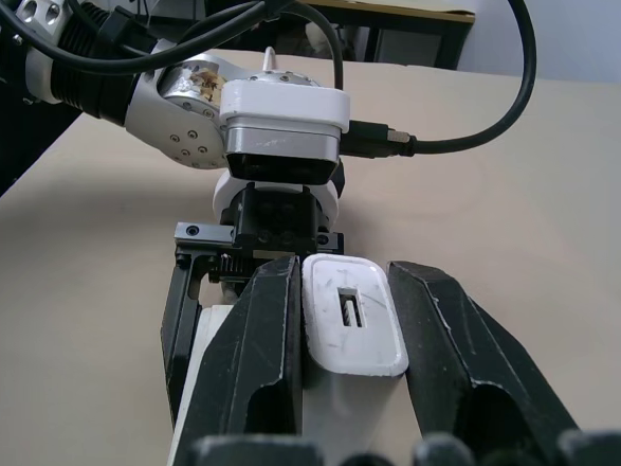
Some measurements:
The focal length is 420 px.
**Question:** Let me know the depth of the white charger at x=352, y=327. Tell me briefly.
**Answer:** Approximately 8.9 cm.

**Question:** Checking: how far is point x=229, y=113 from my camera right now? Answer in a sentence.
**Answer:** It's roughly 14.9 cm from the lens.

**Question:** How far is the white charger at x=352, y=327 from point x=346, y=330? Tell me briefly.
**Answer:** Estimated: 0.2 cm.

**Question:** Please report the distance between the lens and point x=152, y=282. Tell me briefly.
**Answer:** About 22.7 cm from the camera.

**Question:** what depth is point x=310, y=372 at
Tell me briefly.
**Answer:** Looks like 8.3 cm.

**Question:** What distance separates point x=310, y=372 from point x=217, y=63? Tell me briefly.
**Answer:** Approximately 21.3 cm.

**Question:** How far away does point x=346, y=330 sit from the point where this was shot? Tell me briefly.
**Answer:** Looks like 8.8 cm.

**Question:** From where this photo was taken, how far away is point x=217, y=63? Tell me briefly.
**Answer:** About 24.5 cm.

